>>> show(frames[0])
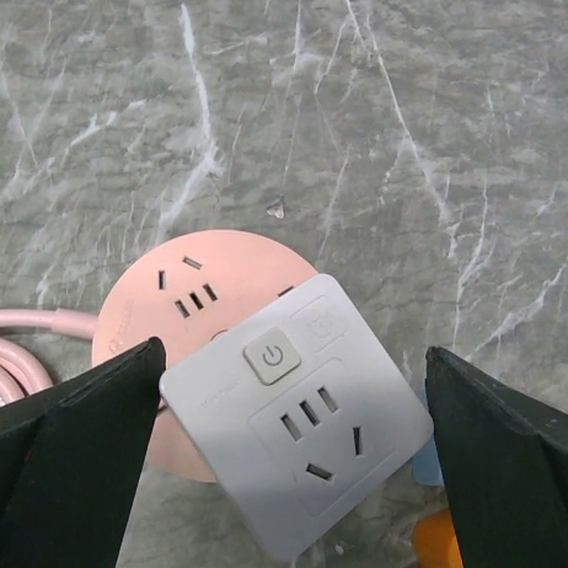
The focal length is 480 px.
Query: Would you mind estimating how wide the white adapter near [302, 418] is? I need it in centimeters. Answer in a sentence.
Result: I'd put it at 6 centimeters.
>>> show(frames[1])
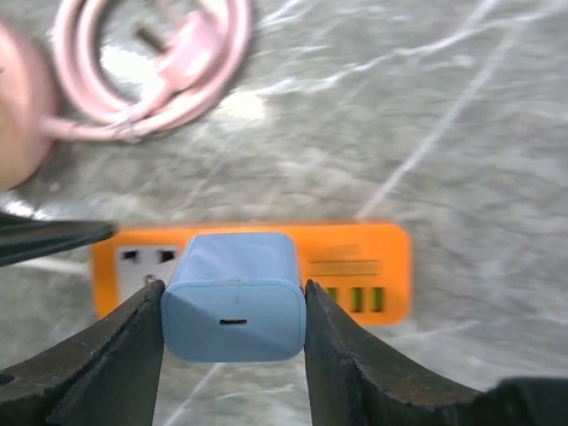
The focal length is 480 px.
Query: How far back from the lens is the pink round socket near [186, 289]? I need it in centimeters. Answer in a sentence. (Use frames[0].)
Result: The depth is 19 centimeters.
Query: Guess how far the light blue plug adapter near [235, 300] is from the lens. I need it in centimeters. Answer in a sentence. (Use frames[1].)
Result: The light blue plug adapter near [235, 300] sits about 14 centimeters away.
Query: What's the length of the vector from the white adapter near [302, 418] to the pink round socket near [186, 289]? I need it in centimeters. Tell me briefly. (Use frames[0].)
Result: Somewhere around 8 centimeters.
